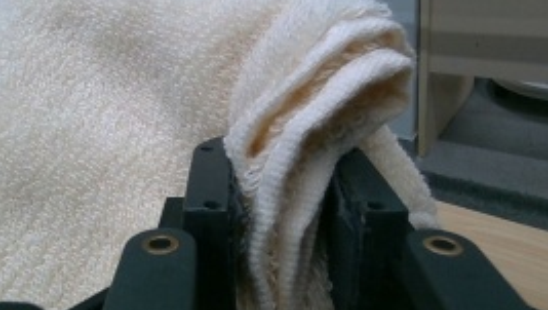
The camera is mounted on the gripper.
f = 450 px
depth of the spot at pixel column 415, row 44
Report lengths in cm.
Maybe 142 cm.
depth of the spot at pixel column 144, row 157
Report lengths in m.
Around 0.12 m.
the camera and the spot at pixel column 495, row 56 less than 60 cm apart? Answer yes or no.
No.
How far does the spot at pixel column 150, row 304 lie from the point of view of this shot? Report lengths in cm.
About 6 cm.
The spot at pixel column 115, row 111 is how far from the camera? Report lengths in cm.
I'd say 13 cm.
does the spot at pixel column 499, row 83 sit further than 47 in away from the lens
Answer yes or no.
Yes.
